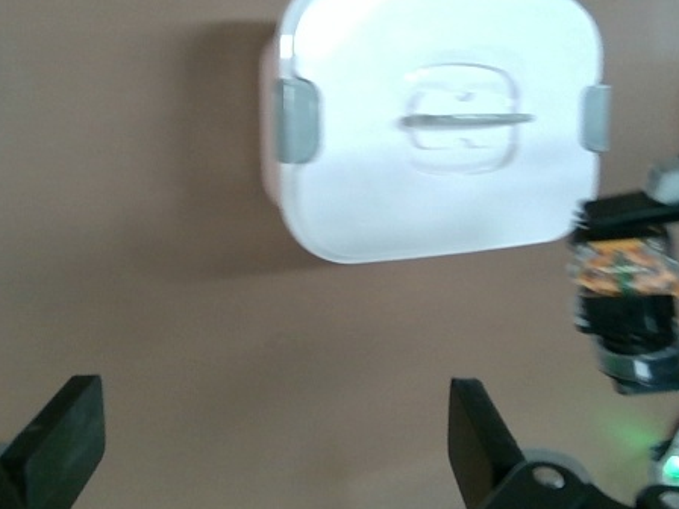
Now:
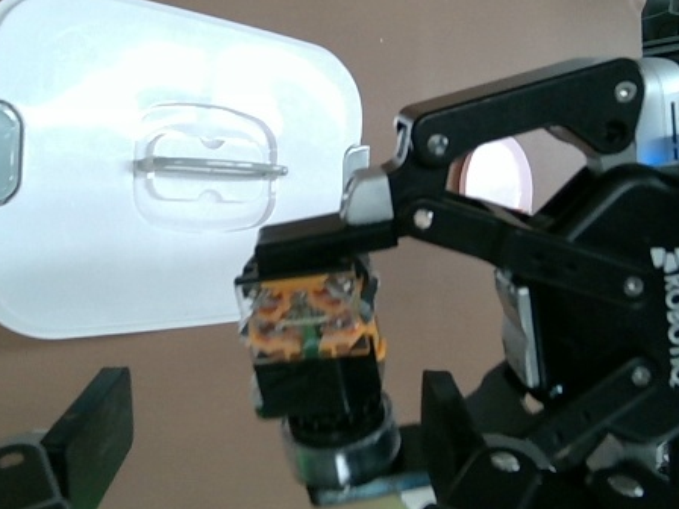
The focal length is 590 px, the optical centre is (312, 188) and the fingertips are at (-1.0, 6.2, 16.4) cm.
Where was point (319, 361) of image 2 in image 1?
[634, 297]
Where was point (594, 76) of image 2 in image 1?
out of view
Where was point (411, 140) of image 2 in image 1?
out of view
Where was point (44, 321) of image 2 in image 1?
[343, 251]
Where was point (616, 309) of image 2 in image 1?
out of view
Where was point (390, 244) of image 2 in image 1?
out of view
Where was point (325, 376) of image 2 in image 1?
[635, 307]
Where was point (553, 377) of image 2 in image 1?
out of view
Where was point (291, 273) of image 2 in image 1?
[611, 236]
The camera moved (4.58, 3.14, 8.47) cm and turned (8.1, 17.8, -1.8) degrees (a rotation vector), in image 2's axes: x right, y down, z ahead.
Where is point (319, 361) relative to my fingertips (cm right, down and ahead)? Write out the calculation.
In image 1: (634, 297)
Lens distortion: small
Without the rotation = (634, 297) rotated by (-8.1, -17.8, 1.8) degrees = (427, 376)
Shift in x = 427 - 319 = 108 px
Pixels from centre = 427 - 312 = 115 px
Depth = (focal length · move right - pixels from centre · move ahead) / shift = (590 · 4.58 - 115 · 8.47) / 108 = (2702.2 - 974.05) / 108 = 1728.15 / 108 = 16.0 cm
Right of the camera = (x - centre x) · depth / focal length = (319 - 312) · 16.0 / 590 = 0.2 cm
Down from the camera = (y - centre y) · depth / focal length = (361 - 188) · 16.0 / 590 = 4.7 cm
Offset = (right, down, depth) - fingertips = (0.2, 4.7, 16.0) - (-1.0, 6.2, 16.4) = (1.2, -1.5, -0.4) cm
Is that point where the fingertips would close? maybe
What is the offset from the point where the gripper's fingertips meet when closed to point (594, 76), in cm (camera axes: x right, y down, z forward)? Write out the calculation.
In image 1: out of view, so can't triangulate
Depth by eye ≈ 14.8 cm
Right of the camera = (x - centre x) · depth / focal length = (594 - 312) · 14.8 / 590 = 7.1 cm
Down from the camera = (y - centre y) · depth / focal length = (76 - 188) · 14.8 / 590 = -2.8 cm
Offset = (right, down, depth) - fingertips = (7.1, -2.8, 14.8) - (-1.0, 6.2, 16.4) = (8.1, -9.0, -1.6) cm
Is that point where the fingertips would close? no
